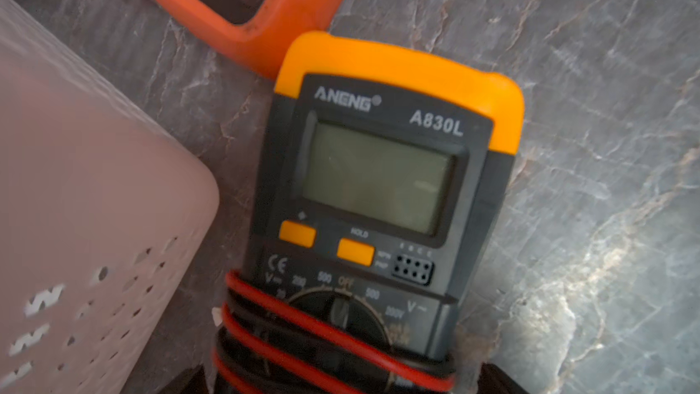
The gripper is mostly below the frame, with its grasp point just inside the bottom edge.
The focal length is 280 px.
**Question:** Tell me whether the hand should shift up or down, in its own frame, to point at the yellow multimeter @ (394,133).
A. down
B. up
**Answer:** B

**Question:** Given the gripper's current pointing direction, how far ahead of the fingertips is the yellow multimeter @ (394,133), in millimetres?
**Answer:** 16 millimetres.

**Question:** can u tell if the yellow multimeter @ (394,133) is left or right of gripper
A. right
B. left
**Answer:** A

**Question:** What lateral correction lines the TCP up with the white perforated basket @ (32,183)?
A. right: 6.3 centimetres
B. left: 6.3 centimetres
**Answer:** B

